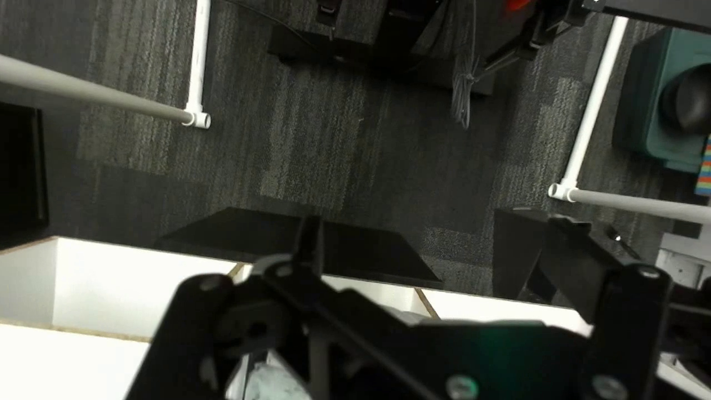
Which one is more in the foreground, point <24, 105> or point <173, 330>?

Point <173, 330>

Tell me if point <255, 93> is farther away than point <426, 282>.

Yep

I'm wondering how far point <595, 134> is from point <359, 160>. Roughly is fine. Write numbers in words.

Seventy centimetres

Which sits further from the lens, point <377, 275> or point <359, 160>?

Point <359, 160>

Depth estimate for point <595, 134>, please. Roughly is fine. Write numbers in words.

One hundred twenty centimetres

